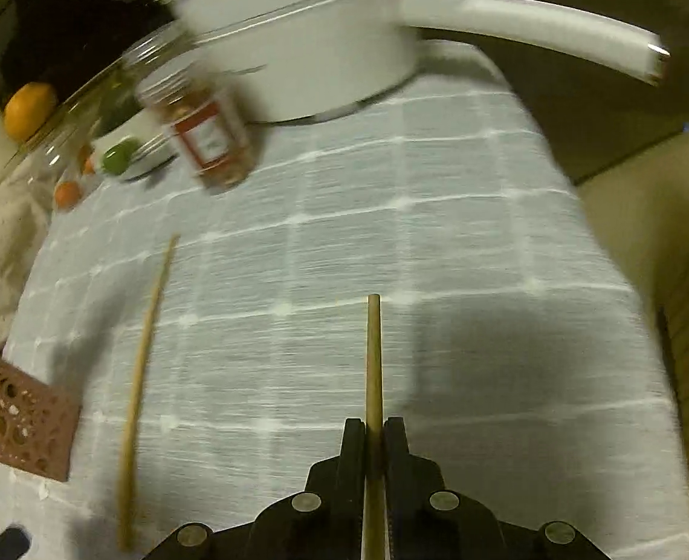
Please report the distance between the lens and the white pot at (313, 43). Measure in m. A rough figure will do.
approximately 0.25 meters

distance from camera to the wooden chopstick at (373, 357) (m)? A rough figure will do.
approximately 0.14 meters

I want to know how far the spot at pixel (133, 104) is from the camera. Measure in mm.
approximately 324 millimeters

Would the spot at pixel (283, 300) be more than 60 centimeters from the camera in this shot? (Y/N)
N

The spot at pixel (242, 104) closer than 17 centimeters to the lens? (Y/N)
N

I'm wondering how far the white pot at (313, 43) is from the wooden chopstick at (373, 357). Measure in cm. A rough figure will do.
approximately 25 centimeters

